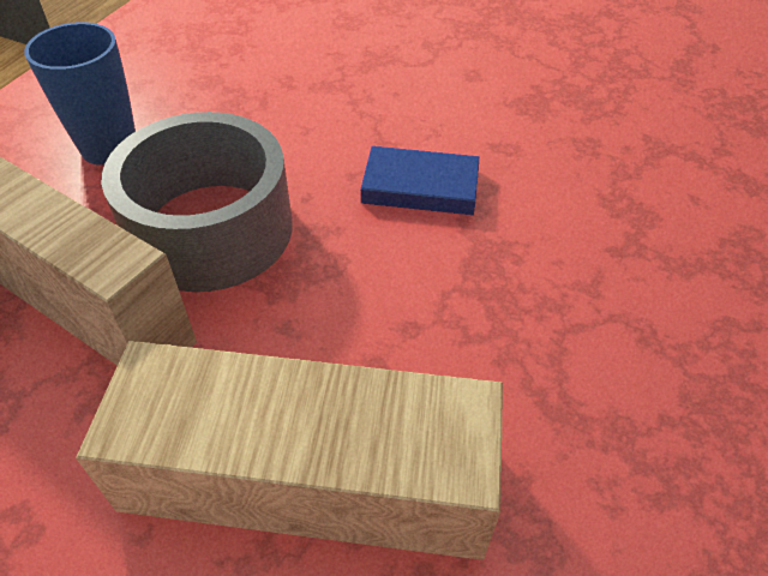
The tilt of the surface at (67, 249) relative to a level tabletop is 0 degrees.
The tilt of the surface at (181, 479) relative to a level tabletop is 90 degrees.
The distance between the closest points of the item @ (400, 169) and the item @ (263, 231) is 4.2 centimeters.
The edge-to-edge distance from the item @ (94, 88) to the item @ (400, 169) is 15.1 centimeters.
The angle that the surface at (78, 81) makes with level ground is 87 degrees.
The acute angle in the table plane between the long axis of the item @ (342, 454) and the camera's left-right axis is 7 degrees.
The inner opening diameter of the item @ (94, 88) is 4.5 centimeters.
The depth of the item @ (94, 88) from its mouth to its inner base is 6.9 centimeters.
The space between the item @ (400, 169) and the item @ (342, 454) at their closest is 14.7 centimeters.
